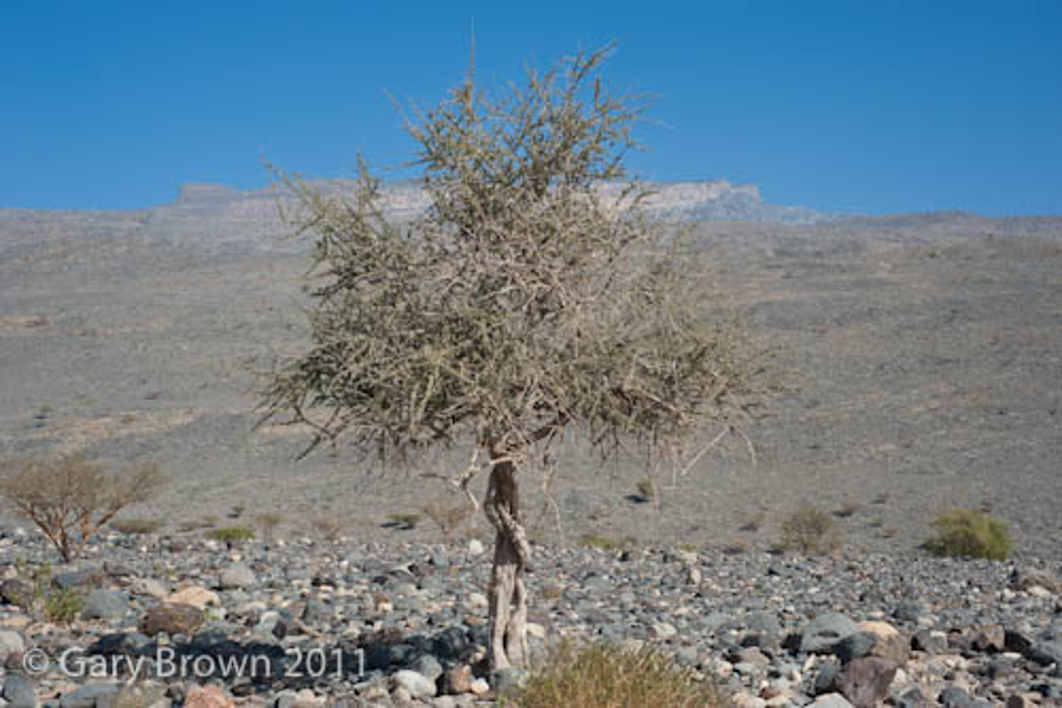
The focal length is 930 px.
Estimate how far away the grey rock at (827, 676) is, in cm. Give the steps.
Edge pixels: (829, 661), (819, 695)
Physical size ~ 28.4 cm
Apparent size = sqrt((829 - 819)**2 + (695 - 661)**2) = 35 px
Distance = focal length * physical size / apparent size = 930 * 28.4 / 35 = 754.6 cm
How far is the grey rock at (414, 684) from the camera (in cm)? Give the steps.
Edge pixels: (392, 677), (436, 691)
Physical size ~ 34.8 cm
Apparent size = sqrt((436 - 392)**2 + (691 - 677)**2) = 46 px
Distance = focal length * physical size / apparent size = 930 * 34.8 / 46 = 703.6 cm
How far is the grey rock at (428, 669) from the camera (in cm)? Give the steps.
Edge pixels: (415, 659), (442, 674)
Physical size ~ 24.0 cm
Apparent size = sqrt((442 - 415)**2 + (674 - 659)**2) = 31 px
Distance = focal length * physical size / apparent size = 930 * 24.0 / 31 = 720.0 cm
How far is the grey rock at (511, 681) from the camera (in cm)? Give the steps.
Edge pixels: (490, 679), (525, 679)
Physical size ~ 26.0 cm
Apparent size = 525 - 490 = 35 px
Distance = focal length * physical size / apparent size = 930 * 26.0 / 35 = 690.9 cm
